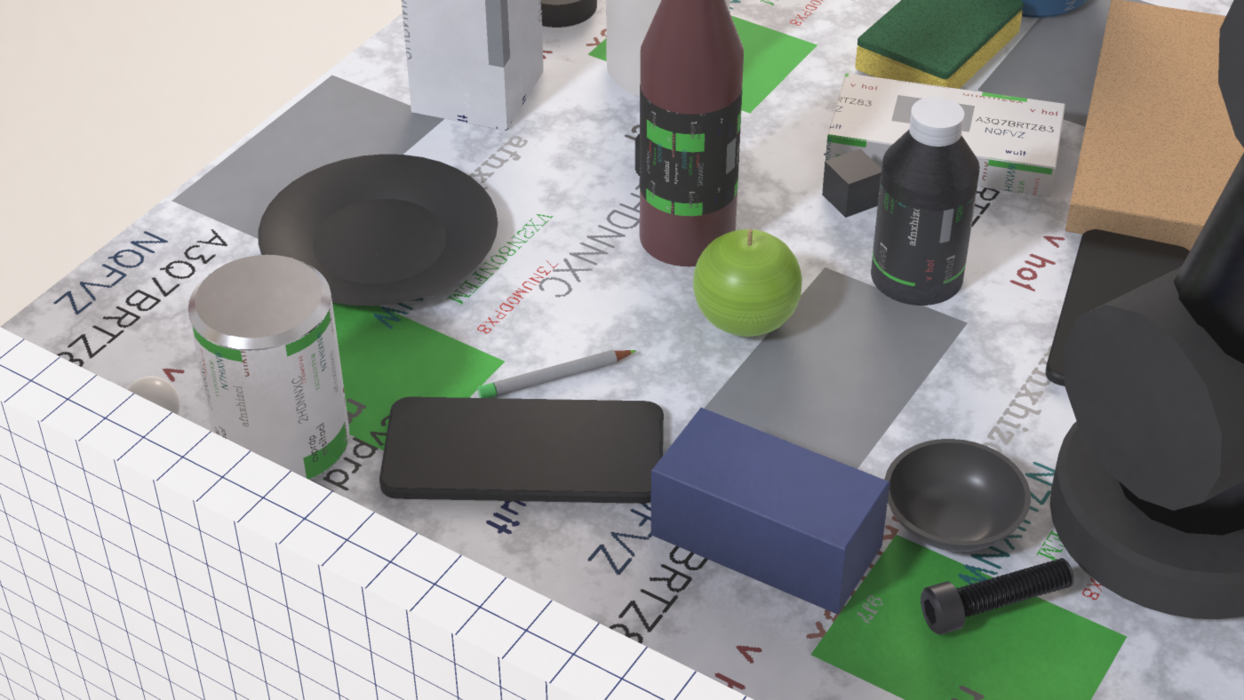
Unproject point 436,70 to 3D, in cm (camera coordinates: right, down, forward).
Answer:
(-12.2, -18.4, 131.6)

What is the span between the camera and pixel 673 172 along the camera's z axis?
1.18 m

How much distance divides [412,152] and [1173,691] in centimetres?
60.2

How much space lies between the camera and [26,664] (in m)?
0.60

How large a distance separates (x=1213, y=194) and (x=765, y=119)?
294 mm

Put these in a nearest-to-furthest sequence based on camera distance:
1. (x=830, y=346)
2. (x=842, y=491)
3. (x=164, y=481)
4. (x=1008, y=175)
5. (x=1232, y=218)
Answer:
(x=164, y=481) → (x=1232, y=218) → (x=842, y=491) → (x=830, y=346) → (x=1008, y=175)

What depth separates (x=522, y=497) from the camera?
42.61 inches

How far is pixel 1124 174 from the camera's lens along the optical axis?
4.128 ft

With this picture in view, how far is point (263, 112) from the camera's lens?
113.39 inches

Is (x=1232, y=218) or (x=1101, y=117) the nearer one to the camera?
(x=1232, y=218)

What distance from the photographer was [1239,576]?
1.00m

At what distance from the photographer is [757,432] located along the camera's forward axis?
1052 millimetres

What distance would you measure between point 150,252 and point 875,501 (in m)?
0.50

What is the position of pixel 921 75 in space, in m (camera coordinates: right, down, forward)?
(0.201, -0.184, 1.348)

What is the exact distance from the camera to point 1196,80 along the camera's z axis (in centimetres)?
133.3

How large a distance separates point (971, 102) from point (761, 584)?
0.42 metres

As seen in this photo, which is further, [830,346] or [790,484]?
[830,346]
